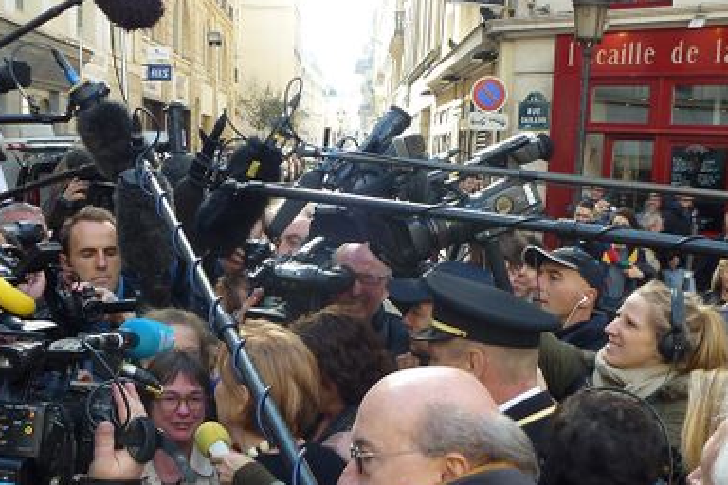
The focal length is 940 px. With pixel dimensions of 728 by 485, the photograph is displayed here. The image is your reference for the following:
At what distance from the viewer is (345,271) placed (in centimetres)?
389

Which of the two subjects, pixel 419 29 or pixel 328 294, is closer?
pixel 328 294

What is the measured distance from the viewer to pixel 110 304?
263 centimetres

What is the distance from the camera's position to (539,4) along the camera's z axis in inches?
572

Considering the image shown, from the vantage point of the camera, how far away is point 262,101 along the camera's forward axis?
46.3 m

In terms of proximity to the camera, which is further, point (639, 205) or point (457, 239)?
point (639, 205)

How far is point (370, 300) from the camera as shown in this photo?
13.9 feet

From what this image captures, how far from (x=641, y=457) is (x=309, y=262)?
2002 mm

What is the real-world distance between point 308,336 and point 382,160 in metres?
0.69

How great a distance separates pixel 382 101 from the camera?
61778 millimetres

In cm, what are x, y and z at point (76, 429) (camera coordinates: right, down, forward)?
(-57, 37, 184)

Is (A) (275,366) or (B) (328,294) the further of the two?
(B) (328,294)

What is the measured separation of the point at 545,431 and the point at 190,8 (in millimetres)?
32049

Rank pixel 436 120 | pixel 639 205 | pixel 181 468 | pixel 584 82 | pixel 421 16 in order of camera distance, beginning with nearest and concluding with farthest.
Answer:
1. pixel 181 468
2. pixel 584 82
3. pixel 639 205
4. pixel 436 120
5. pixel 421 16

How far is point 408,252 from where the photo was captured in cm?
296

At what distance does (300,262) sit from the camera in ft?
12.6

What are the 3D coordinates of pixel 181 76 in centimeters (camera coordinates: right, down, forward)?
(-589, -531, 3043)

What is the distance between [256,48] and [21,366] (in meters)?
69.0

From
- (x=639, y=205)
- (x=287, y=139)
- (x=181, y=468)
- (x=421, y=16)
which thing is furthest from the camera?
(x=421, y=16)

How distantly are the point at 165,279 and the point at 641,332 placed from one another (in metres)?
1.67

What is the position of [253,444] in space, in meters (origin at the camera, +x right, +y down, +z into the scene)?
(-0.32, 0.58, 2.68)

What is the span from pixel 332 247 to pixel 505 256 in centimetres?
98

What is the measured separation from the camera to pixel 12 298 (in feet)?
6.63
